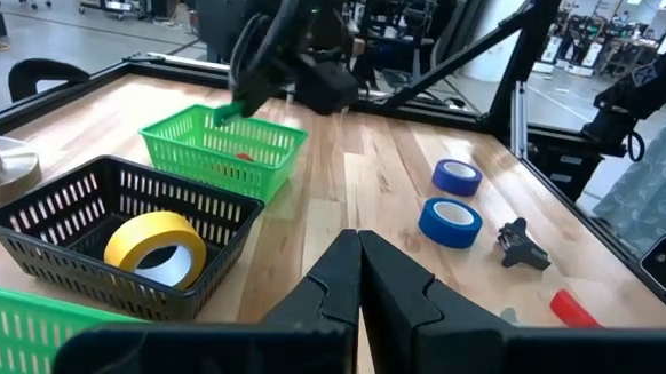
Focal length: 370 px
Prompt: Is pixel [501, 189] more than 37 cm from where the picture was taken?
Response: Yes

Prompt: Which is further into the scene, the yellow tape roll located at [157, 247] or pixel [66, 149]?
Response: Pixel [66, 149]

Prompt: depth of pixel [81, 246]
Response: Approx. 30.1 cm

Prompt: Which is nearest the camera out of pixel [260, 184] and pixel [92, 209]?
Response: Pixel [92, 209]

Prompt: Can you measure the yellow tape roll located at [157, 247] to pixel [66, 149]?
Response: Approx. 27.5 cm

Prompt: From where this photo was taken, how far away is pixel [29, 255]?
Response: Approx. 24.4 cm

Prompt: Looking at this photo, what's the depth of pixel [570, 60]?
Response: Approx. 402.4 cm

